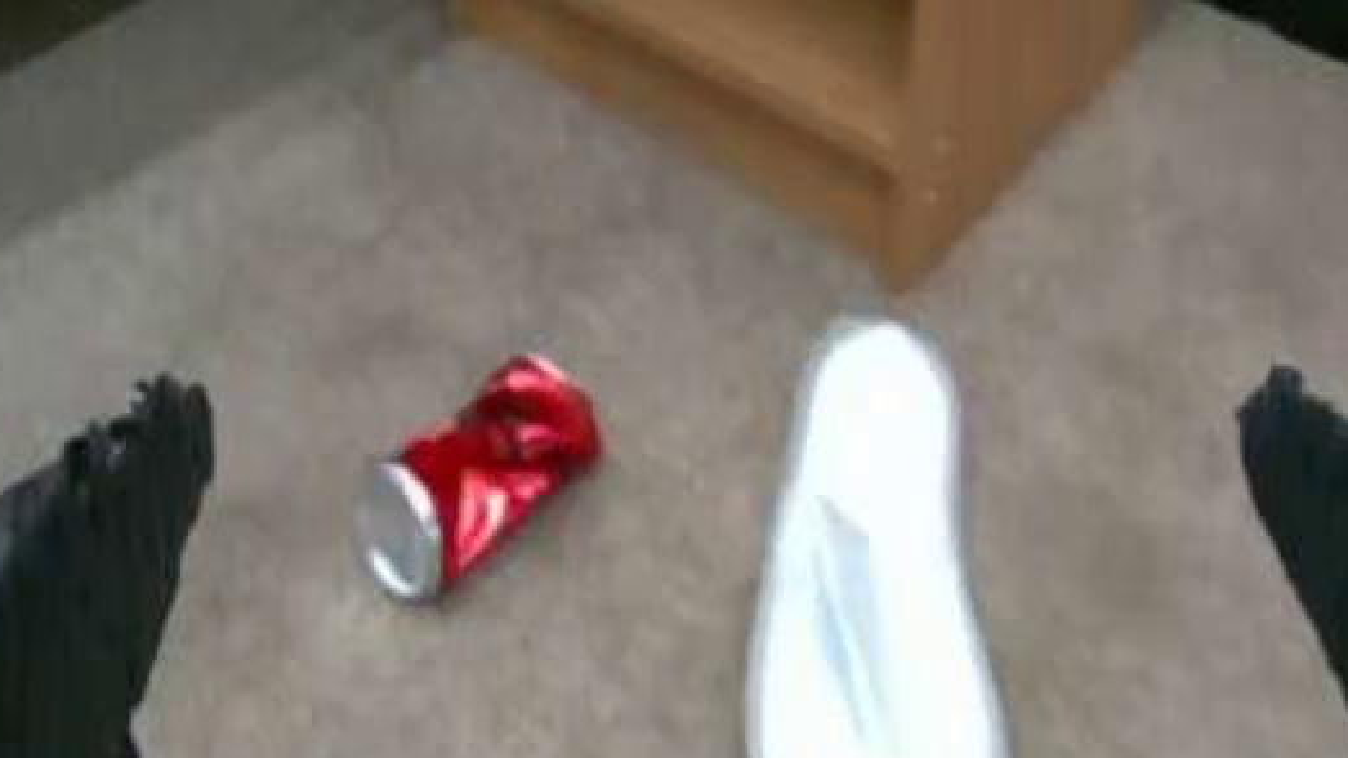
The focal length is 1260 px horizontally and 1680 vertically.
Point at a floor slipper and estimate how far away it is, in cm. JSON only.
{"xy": [875, 622], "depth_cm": 54.0}
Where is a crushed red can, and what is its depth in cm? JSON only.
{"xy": [483, 475], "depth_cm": 60.0}
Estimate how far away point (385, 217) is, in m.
0.793
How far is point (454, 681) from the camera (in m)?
0.571
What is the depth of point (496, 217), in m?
0.790
